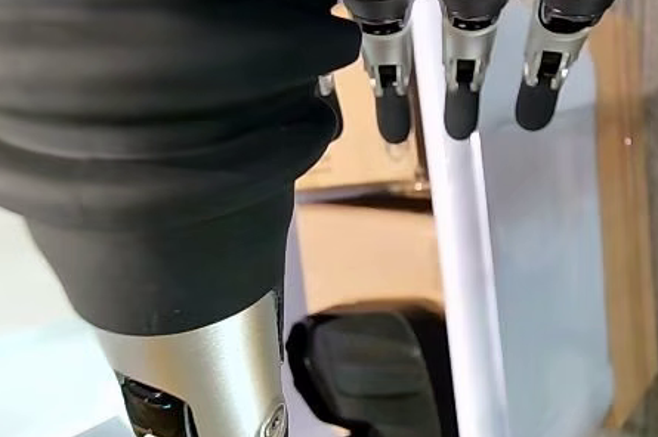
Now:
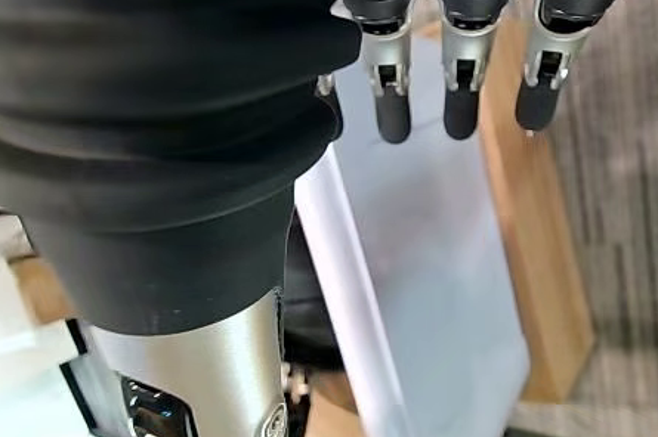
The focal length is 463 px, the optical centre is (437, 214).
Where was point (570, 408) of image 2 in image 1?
[617, 436]
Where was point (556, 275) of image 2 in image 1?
[632, 291]
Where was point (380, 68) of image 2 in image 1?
on the gripper
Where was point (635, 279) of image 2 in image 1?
out of view
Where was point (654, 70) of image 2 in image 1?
out of view
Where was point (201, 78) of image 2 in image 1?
on the gripper
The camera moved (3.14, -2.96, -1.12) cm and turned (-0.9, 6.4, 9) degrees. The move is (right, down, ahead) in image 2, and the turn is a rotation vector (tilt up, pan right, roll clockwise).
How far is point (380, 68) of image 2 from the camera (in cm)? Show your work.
Match in image 1: it moves with the camera, so can't triangulate
Depth by eye ≈ 16.0 cm
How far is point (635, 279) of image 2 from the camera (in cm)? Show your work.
Match in image 1: out of view, so can't triangulate
Depth by eye ≈ 69.5 cm
